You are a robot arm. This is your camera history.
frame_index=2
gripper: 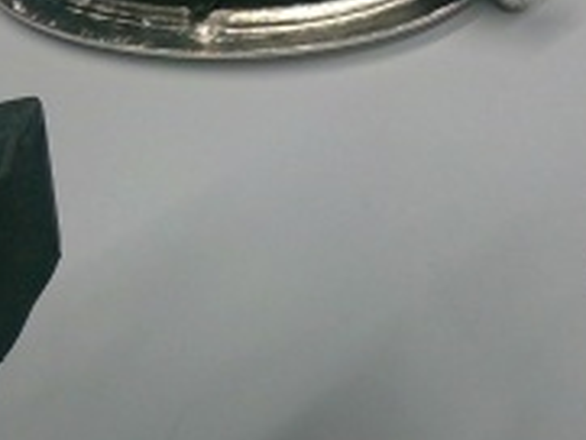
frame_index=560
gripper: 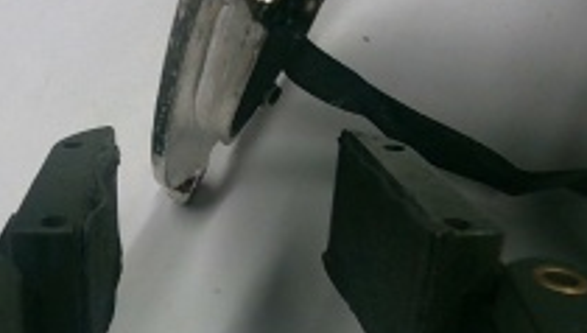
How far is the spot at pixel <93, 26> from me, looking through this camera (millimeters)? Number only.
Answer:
195
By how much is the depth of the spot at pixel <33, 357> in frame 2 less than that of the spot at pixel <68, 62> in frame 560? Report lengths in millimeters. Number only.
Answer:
47
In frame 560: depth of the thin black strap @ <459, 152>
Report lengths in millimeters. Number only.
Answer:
159
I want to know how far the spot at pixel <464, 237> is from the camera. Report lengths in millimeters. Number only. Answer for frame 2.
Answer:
152
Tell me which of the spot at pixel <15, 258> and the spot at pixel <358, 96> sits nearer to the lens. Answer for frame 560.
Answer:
spot at pixel <15, 258>
